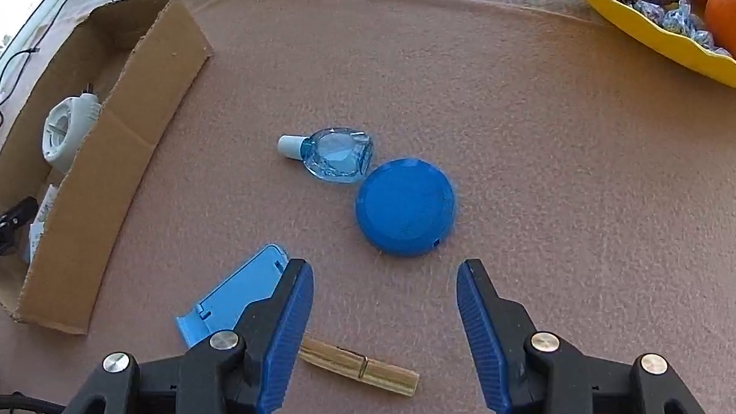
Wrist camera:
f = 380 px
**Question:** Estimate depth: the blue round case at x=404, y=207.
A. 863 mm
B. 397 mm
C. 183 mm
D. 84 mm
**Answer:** C

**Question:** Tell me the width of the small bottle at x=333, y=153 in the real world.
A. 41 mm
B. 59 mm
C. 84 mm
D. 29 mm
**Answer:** D

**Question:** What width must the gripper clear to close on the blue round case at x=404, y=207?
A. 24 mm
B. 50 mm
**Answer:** B

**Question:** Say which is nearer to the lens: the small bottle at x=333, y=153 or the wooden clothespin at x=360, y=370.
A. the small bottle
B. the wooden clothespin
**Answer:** B

